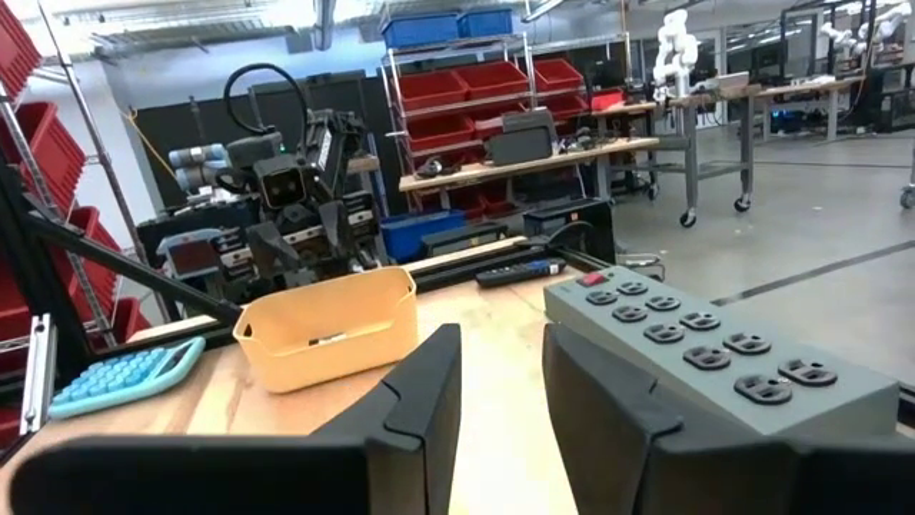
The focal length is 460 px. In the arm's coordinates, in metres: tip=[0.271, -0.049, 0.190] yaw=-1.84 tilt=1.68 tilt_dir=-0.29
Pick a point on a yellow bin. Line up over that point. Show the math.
Yellow bin: pixel (340, 344)
Where the gripper would land: below the image
Offset right in the image ≈ -0.167 m
Offset up in the image ≈ 0.353 m
Image right, in the arm's axes = (cos(yaw), sin(yaw)) = (cos(-1.84), sin(-1.84)) = (-0.266, -0.964)
Image up, in the arm's axes = (-sin(yaw), cos(yaw)) = (0.964, -0.266)
Move = offset right × image right + offset up × image up = -0.167 × (-0.266, -0.964) + 0.353 × (0.964, -0.266) = (0.385, 0.067) m
Target = tip + move = (0.271, -0.049) + (0.385, 0.067) = (0.656, 0.018) m
Length of the move = √(0.385² + 0.067²) = 0.391 m
Already lined up (within 0.02 m)? 0.391 ≥ 0.02, so no
